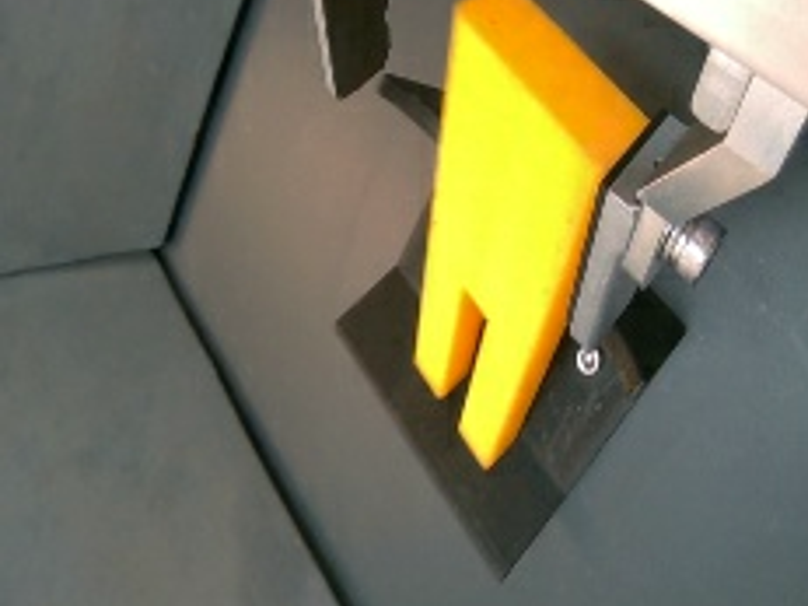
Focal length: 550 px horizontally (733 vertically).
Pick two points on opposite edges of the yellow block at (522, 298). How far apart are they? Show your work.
Physical size ≈ 13.7 cm
Edge pixels: (505, 448), (555, 24)
Size in pixels = sqrt((555 - 505)^2 + (448 - 24)^2) = 427 px
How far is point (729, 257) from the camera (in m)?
0.21
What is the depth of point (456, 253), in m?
0.19
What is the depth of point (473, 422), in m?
0.23
